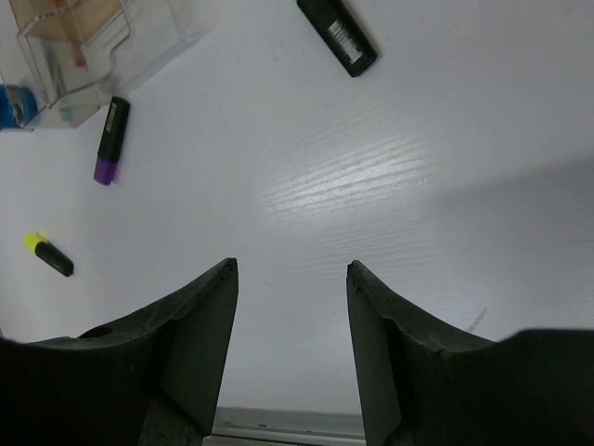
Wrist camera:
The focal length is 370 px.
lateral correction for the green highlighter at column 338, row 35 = right
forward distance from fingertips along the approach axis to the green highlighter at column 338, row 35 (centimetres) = 19
